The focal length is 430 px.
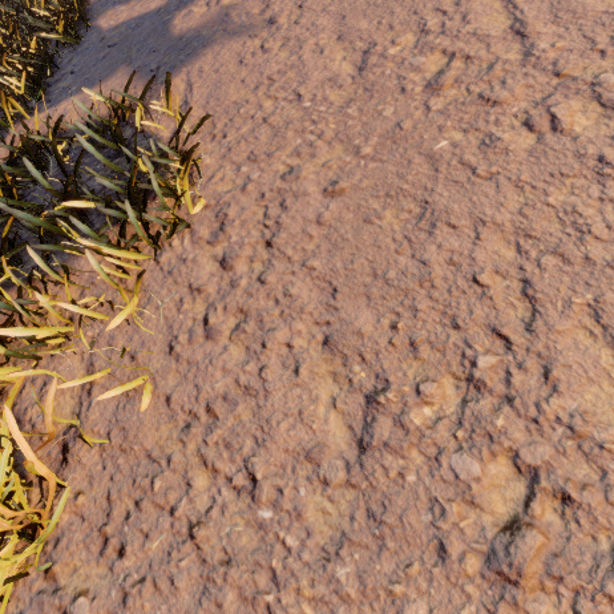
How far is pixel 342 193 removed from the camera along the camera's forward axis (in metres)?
4.87

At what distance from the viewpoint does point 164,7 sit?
337 inches

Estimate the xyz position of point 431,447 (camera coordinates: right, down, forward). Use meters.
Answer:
(0.97, 1.07, 3.48)

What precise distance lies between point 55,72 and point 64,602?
9548 millimetres

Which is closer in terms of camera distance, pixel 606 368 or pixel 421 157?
pixel 606 368

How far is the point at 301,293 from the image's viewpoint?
174 inches

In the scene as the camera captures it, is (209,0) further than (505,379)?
Yes

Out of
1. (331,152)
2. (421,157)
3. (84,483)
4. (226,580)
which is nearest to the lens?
(226,580)

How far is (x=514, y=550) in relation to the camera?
3.07 m

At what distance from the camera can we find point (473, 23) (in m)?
5.46

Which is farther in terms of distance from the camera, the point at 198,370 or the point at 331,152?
the point at 331,152

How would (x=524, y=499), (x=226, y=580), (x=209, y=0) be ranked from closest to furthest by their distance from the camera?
1. (x=524, y=499)
2. (x=226, y=580)
3. (x=209, y=0)

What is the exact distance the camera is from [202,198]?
17.4 feet

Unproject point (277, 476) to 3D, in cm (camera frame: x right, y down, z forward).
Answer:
(-25, 138, 371)

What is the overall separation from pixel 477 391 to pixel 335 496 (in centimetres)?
141

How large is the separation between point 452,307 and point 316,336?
1287 millimetres

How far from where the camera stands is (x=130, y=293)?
16.6 feet

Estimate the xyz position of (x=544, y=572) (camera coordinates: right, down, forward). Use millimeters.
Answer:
(1543, 1697, 2979)

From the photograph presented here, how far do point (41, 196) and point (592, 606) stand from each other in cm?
794

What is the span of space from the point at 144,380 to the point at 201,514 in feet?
4.45

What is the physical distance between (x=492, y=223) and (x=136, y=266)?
4.04m

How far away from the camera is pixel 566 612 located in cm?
287

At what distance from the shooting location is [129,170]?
6.26 meters
